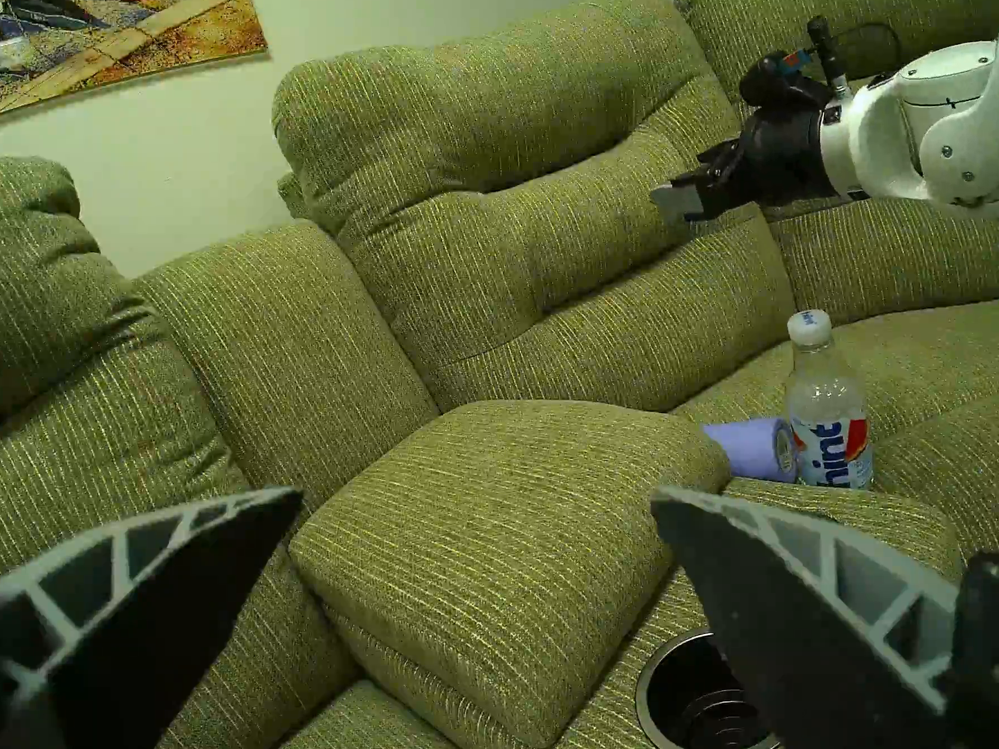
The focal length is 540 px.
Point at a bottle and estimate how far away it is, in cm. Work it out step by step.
Position in the image: (825, 414)
Opposite edges: (786, 405), (864, 395)
Apparent size = sqrt((864 - 786)**2 + (405 - 395)**2) = 79 px
True size ~ 6.8 cm
Distance from the camera = focal length * true size / apparent size = 540 * 6.8 / 79 = 46.5 cm
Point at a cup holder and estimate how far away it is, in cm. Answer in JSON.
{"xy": [696, 712], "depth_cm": 35.4}
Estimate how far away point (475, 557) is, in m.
0.406
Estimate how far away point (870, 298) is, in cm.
86.2
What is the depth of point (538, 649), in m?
0.343
